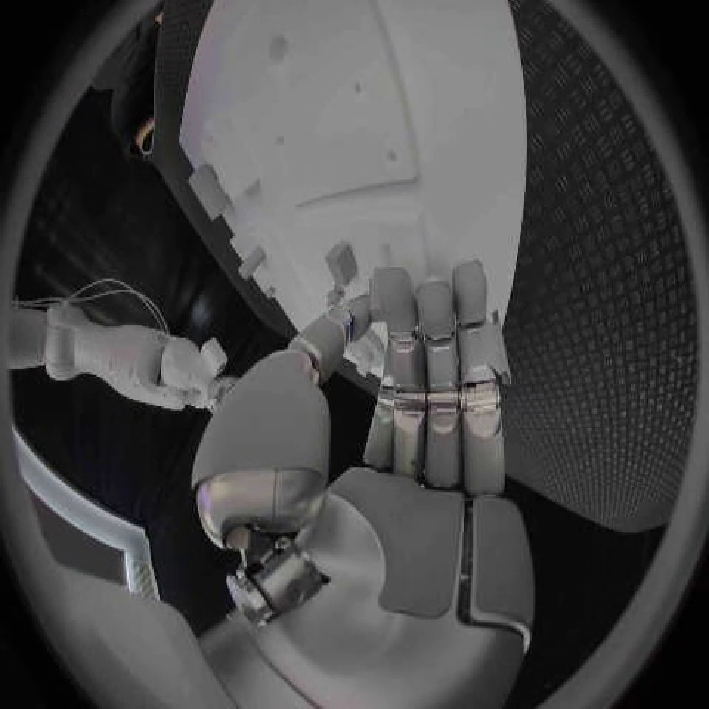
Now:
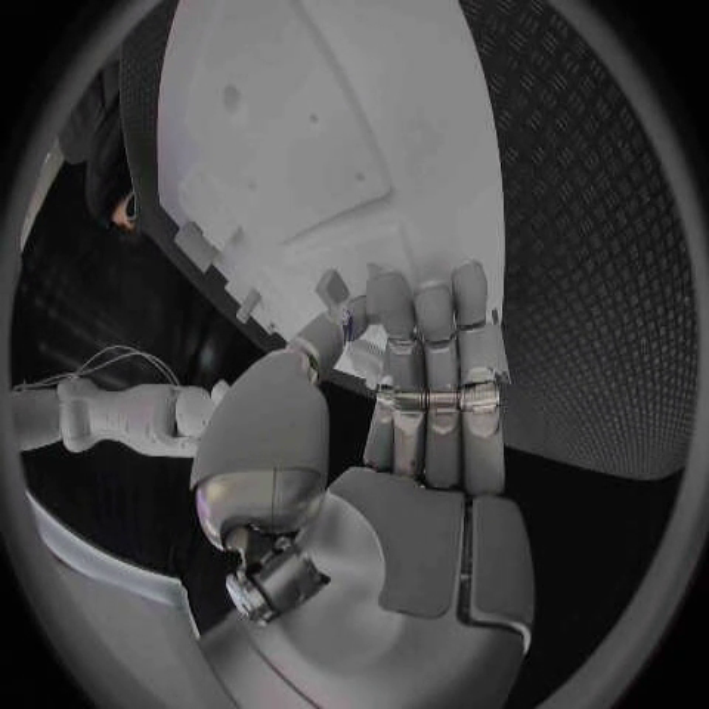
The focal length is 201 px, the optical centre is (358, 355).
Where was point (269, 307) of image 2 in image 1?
[272, 270]
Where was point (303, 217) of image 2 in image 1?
[326, 183]
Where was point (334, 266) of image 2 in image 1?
[348, 239]
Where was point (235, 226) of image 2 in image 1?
[253, 179]
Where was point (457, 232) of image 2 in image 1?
[473, 234]
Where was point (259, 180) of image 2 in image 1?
[288, 136]
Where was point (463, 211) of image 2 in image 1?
[483, 216]
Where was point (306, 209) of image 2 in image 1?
[330, 175]
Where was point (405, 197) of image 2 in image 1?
[430, 187]
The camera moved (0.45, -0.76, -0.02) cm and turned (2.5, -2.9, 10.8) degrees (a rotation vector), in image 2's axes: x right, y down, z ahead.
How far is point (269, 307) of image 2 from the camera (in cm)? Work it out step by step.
In image 1: (272, 270)
Lens distortion: too large to triangulate
Estimated depth ≈ 25.4 cm
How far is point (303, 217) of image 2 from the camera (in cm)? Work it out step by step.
In image 1: (326, 183)
Lens distortion: too large to triangulate
Estimated depth ≈ 11.5 cm
